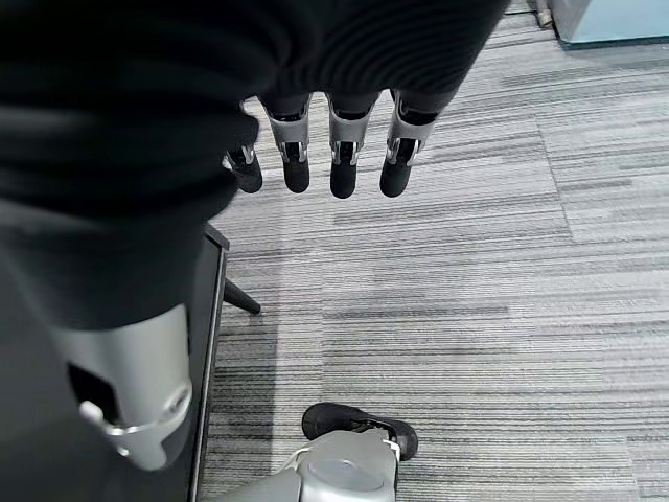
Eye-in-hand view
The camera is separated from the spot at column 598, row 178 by 24.0 in.
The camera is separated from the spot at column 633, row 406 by 19.0 in.
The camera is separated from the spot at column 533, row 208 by 24.2 in.
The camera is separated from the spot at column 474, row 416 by 20.6 in.
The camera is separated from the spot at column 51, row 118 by 1.8 in.
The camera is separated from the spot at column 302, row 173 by 7.4 in.
